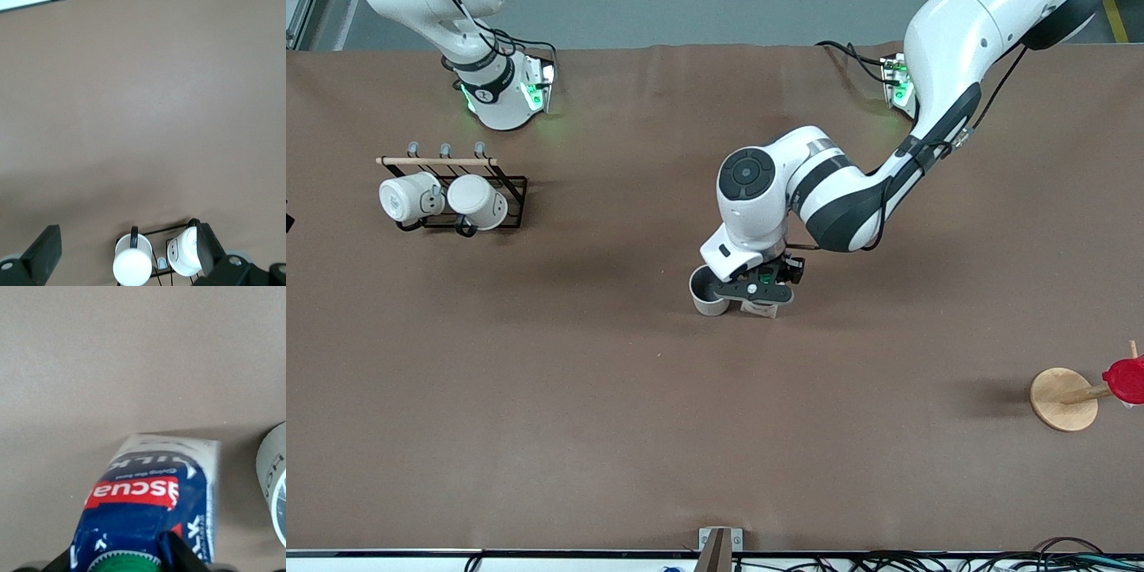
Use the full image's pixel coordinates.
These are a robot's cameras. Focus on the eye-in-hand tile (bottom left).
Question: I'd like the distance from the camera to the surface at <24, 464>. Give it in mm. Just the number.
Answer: 336

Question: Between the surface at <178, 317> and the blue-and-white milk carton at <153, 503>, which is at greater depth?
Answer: surface at <178, 317>

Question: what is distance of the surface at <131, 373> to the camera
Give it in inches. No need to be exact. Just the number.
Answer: 12

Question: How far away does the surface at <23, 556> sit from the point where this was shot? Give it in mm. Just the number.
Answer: 353

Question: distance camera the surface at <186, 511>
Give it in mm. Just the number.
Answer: 165

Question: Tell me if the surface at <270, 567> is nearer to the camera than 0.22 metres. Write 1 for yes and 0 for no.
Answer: 0

